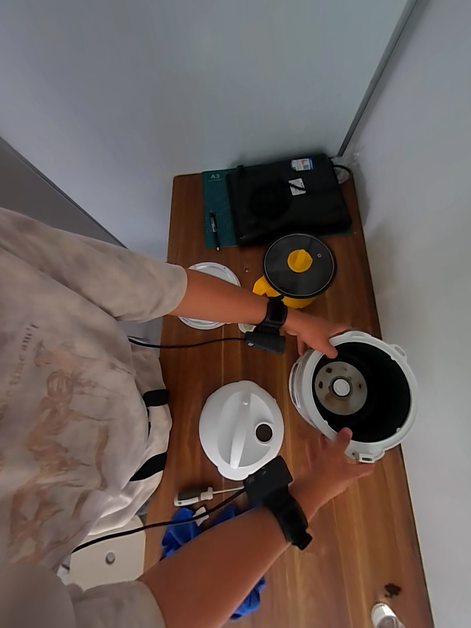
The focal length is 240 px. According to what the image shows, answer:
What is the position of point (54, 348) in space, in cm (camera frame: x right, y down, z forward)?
(-18.3, 3.5, 24.0)

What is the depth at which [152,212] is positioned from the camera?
1139mm

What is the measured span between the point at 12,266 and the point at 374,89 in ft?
2.740

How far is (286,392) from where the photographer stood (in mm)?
592

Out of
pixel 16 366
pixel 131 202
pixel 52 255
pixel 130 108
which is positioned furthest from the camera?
pixel 131 202

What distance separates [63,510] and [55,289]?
0.756 ft

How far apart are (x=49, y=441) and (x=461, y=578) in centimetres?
74.4

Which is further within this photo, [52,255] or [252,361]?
[252,361]

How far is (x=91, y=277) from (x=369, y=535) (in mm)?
738

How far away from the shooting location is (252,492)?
344 mm

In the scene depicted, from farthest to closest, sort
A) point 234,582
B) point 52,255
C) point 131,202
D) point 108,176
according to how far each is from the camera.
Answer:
point 131,202, point 108,176, point 234,582, point 52,255

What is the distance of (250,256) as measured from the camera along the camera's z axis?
0.739m

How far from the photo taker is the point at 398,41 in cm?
49.8

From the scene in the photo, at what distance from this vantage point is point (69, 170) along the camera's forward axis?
3.117 ft

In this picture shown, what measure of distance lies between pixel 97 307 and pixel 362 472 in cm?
48.0

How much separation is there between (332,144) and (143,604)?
4.022 ft

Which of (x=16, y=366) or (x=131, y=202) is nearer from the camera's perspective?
(x=16, y=366)

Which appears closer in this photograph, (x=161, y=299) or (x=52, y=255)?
(x=52, y=255)

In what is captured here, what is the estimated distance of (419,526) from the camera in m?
0.516

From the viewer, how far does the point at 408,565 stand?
20.18 inches

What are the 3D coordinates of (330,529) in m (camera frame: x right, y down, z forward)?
(0.209, 0.474, 0.520)

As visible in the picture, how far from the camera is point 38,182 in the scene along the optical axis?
81.8cm

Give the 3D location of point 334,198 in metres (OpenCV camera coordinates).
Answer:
(0.280, -0.326, 0.671)
